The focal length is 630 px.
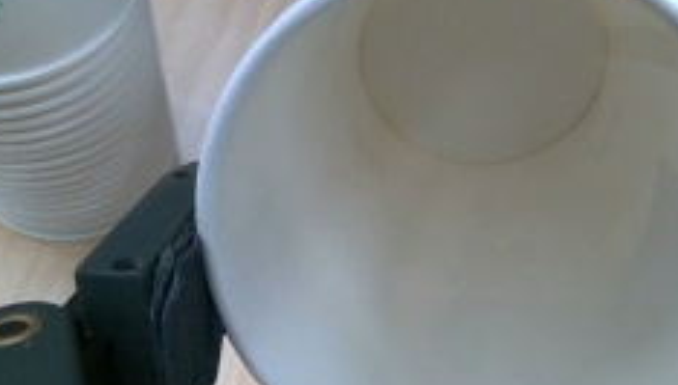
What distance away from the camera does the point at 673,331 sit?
8.2 cm

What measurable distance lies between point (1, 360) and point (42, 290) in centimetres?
17.2

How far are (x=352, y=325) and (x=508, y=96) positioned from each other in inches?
2.66

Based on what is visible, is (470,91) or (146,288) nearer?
(146,288)

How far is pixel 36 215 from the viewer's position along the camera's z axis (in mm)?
213

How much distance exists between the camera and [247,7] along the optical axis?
0.947ft

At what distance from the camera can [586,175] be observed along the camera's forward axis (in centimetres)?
12.3

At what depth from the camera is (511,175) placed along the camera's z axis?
0.15m

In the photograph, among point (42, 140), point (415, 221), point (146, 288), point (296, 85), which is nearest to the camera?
point (146, 288)

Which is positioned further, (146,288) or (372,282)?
(372,282)

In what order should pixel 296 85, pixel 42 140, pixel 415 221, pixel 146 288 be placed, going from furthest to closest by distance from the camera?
pixel 42 140
pixel 415 221
pixel 296 85
pixel 146 288

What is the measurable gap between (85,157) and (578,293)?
0.484ft

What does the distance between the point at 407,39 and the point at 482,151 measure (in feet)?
0.11

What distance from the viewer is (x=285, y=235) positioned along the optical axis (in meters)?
0.10

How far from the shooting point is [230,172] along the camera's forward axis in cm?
8.0

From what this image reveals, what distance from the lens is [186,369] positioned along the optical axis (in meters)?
0.08

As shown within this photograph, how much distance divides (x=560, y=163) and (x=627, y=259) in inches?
1.74

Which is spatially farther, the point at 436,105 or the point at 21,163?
the point at 21,163

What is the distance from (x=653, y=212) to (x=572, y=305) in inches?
0.75

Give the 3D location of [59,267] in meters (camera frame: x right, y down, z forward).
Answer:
(-0.097, 0.026, 0.227)

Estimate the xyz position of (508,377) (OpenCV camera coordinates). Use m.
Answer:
(0.025, 0.028, 0.092)

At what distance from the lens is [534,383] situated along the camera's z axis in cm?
9.0

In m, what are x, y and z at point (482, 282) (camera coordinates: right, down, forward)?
(0.026, 0.016, 0.113)
